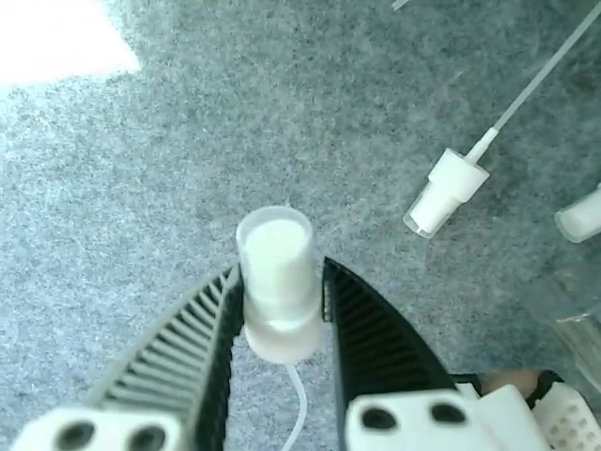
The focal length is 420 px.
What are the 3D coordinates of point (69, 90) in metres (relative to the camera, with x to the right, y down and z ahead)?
(-0.113, -0.067, 0.209)

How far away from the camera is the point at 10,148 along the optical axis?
0.221m

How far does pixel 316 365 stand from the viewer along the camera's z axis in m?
0.258

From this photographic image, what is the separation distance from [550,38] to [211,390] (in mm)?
200

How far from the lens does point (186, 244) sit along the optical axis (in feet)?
0.765

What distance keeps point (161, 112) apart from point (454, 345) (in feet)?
0.666

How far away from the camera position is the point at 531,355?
0.243m

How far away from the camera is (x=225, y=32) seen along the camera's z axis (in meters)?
0.196

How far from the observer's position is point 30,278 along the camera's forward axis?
247 mm

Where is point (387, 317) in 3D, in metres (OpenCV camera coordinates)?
(0.021, 0.022, 0.105)

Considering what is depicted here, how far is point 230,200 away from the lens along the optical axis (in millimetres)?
223

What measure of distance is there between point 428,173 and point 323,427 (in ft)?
0.577

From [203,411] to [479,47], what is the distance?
187 mm

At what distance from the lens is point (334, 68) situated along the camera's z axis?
0.198 metres

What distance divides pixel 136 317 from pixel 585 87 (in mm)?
261

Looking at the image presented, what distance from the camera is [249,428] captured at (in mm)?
280

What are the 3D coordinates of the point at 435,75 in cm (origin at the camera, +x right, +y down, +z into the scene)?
(6.2, -7.0, 19.6)

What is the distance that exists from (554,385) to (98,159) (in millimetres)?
283
